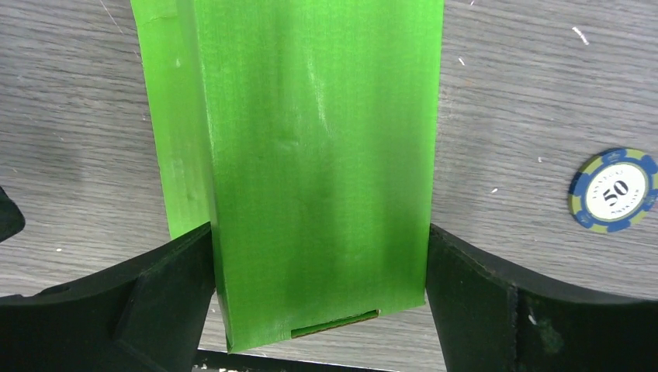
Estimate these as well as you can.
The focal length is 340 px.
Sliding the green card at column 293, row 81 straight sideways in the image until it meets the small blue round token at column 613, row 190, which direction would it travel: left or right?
Right.

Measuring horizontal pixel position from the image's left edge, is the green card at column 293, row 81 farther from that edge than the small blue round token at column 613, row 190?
No.

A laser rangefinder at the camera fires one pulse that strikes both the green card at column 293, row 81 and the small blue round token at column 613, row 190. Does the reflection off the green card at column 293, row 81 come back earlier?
Yes.

